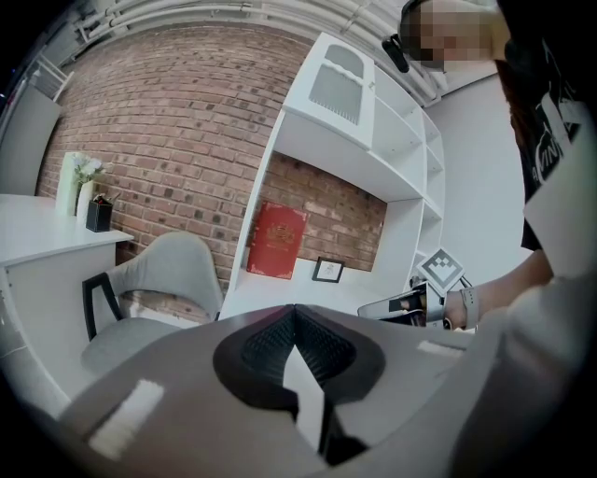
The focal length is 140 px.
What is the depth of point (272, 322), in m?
0.078
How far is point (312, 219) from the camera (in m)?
0.707
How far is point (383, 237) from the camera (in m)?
0.736
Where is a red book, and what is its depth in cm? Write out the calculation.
Location: (281, 224)
Endpoints: (254, 235), (299, 247)
Apparent size = √((299 - 254)² + (247 - 235)²) = 47 px
Actual size ≈ 17.7 cm
Depth = focal length · actual size / apparent size = 140 · 17.7 / 47 = 52.7 cm
